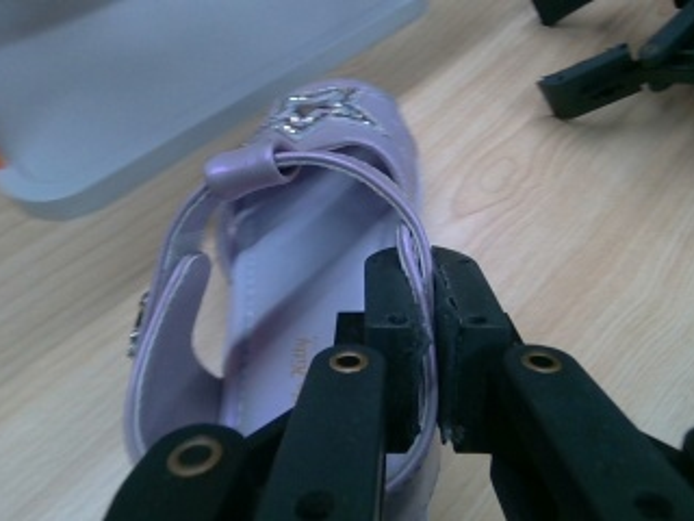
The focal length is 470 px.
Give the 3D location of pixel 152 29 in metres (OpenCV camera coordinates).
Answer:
(-0.096, -0.115, 0.238)

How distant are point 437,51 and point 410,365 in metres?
0.220

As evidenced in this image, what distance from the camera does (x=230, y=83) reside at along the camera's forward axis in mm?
218

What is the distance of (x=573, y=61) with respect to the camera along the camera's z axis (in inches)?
9.89

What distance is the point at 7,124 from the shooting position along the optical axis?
20.1cm

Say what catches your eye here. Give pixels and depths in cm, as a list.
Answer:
- sandal (265, 313): 14.8 cm

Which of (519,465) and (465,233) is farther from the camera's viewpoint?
(465,233)

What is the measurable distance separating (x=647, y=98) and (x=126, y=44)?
26.4 centimetres

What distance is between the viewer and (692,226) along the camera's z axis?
0.645ft

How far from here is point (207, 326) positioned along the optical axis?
168 mm

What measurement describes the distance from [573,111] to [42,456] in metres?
0.248

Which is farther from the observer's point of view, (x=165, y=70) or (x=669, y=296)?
(x=165, y=70)

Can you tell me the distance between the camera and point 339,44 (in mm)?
236

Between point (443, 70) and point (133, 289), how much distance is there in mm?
182

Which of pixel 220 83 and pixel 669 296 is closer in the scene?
pixel 669 296

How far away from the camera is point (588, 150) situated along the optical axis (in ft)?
0.712

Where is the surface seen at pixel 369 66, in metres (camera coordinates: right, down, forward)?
(0.012, -0.100, 0.242)

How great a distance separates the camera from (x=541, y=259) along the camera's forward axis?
186 millimetres
